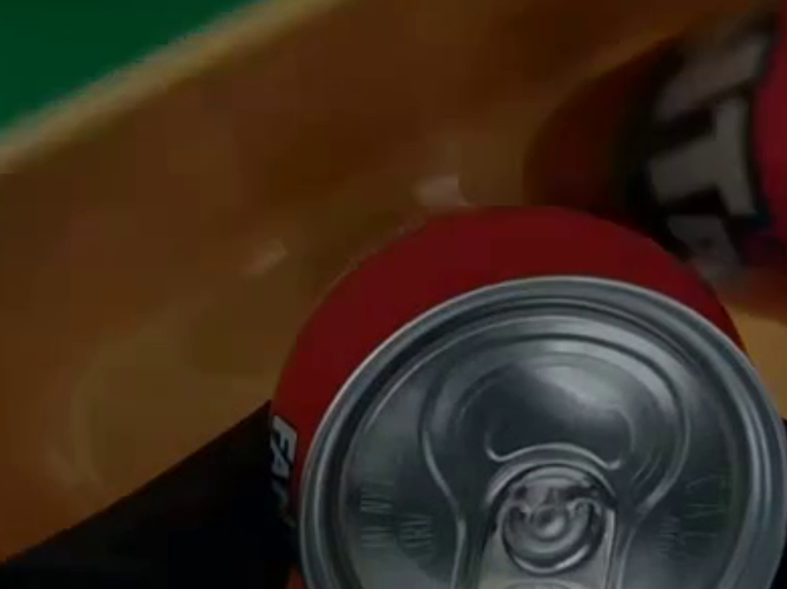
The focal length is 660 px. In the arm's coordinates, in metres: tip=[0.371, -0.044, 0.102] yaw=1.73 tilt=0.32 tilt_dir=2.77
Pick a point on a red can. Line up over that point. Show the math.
Red can: at (531, 432)
Spot straight below the gripper: (490, 430)
Error right in the picture ≈ -0.005 m (as if seen from straight overhead; perspective puts the point's pixel right of the landing spot)
Error up in the picture ≈ 0.009 m
Picture right, in the arm's axes = (cos(yaw), sin(yaw)) = (cos(1.73), sin(1.73)) = (-0.159, 0.987)
Picture up, in the arm's axes = (-sin(yaw), cos(yaw)) = (-0.987, -0.159)
Move = error right · picture right + error up · picture up = -0.005 · (-0.159, 0.987) + 0.009 · (-0.987, -0.159) = (-0.008, -0.006) m
New position = tip + move = (0.371, -0.044) + (-0.008, -0.006) = (0.363, -0.050) m
Length of the move = √((-0.008)² + (-0.006)²) = 0.010 m
Already lined up (within 0.02 m)? 0.010 < 0.02, so yes
